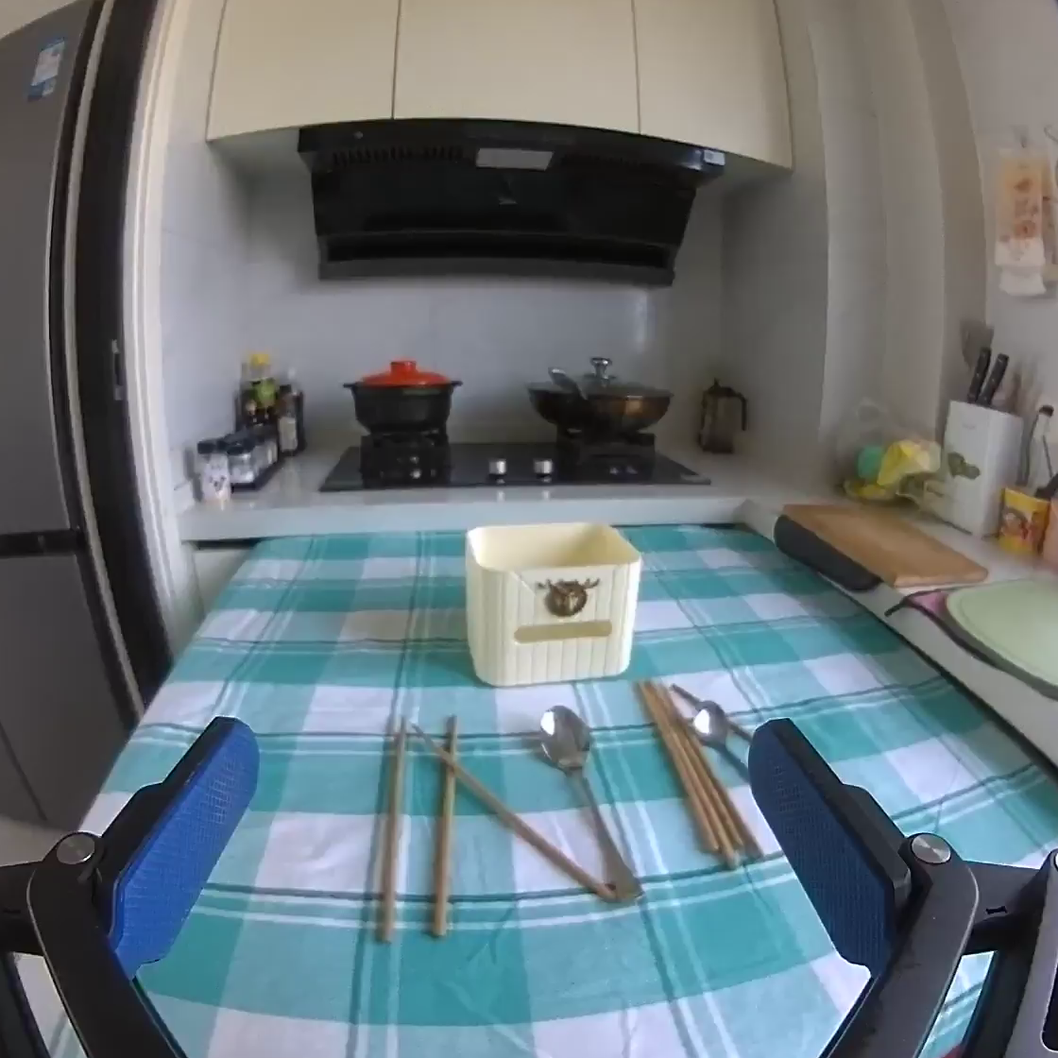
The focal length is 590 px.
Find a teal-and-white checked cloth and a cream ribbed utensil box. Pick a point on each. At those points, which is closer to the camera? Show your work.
Teal-and-white checked cloth: at (660, 1024), depth ≈ 23.0 cm
Cream ribbed utensil box: at (551, 593), depth ≈ 52.3 cm
Compare the depths: 23.0 < 52.3
Closer: teal-and-white checked cloth
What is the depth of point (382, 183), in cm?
105.0
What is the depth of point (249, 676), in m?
0.550
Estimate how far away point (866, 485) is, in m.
0.978
